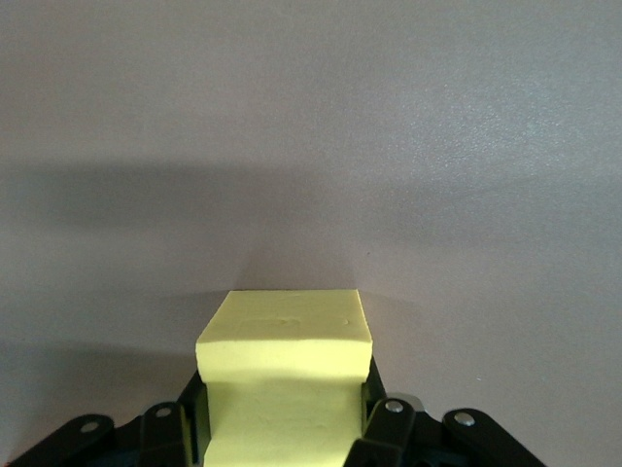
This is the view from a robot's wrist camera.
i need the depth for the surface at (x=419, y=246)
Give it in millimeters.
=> Approximately 180 mm.
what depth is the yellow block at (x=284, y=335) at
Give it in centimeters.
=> Approximately 13.1 cm.
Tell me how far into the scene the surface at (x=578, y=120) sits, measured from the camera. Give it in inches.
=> Approximately 6.6 in.
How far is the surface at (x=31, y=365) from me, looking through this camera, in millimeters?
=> Approximately 198 mm.
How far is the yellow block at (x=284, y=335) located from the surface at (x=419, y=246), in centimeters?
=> Approximately 8.3 cm.
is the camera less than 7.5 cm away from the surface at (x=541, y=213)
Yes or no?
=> No.
